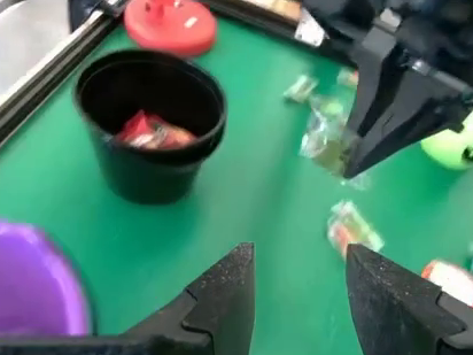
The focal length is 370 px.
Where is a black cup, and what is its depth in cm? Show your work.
Position in the image: (136, 80)
Edge pixels: (130, 49), (185, 192)
Span in the image = sqrt((185 - 130)^2 + (192 - 49)^2) = 153 px
True span: about 16.3 cm
Distance = focal length * true span / span in the image = 370 * 16.3 / 153 = 39.4 cm
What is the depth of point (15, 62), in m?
1.620
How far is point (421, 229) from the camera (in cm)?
51.4
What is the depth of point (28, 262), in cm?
23.3
